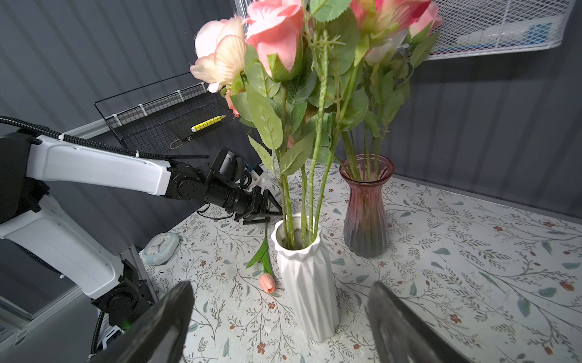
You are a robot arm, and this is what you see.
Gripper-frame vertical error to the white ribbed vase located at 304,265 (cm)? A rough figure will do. The TCP, moving up or down in the tool frame to center on the white ribbed vase located at 304,265, needs to go 13 centimeters down.
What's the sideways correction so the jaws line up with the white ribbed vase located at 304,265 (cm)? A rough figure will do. For the white ribbed vase located at 304,265: 3 centimeters to the right.
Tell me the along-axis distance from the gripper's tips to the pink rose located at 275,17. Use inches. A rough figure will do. Looks like 5 inches.
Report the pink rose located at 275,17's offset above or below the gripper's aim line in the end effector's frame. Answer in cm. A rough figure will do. In gripper coordinates, the vertical correction needed to align with the pink rose located at 275,17 is 12 centimeters up.
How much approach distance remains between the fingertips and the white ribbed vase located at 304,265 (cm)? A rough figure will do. Around 13 centimeters to go.
